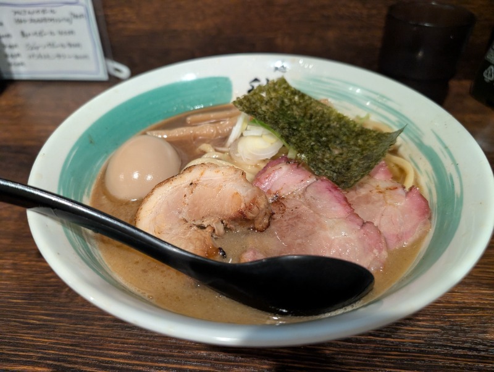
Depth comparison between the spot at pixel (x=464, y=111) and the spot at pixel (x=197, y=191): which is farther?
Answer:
the spot at pixel (x=464, y=111)
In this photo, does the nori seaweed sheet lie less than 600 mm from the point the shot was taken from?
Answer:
yep
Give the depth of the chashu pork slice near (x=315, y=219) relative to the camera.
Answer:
269 mm
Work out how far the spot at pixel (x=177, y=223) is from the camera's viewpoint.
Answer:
269 mm
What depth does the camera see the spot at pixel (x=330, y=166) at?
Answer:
280 mm
